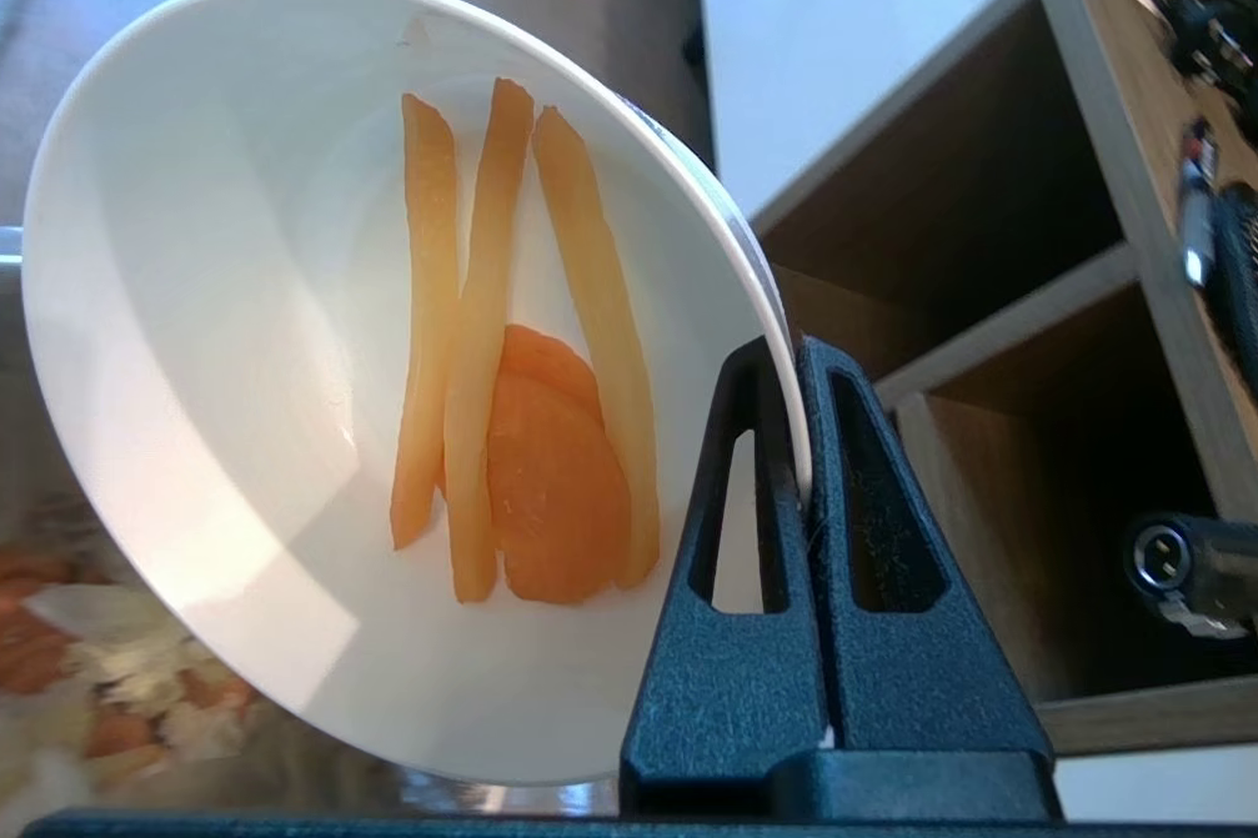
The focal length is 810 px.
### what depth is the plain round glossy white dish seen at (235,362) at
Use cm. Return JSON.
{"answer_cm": 14.0}

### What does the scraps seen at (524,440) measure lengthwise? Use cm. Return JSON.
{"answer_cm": 5.2}

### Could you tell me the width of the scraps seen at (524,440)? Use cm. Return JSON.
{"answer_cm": 2.4}

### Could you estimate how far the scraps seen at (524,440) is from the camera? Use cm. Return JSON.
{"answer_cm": 14.5}

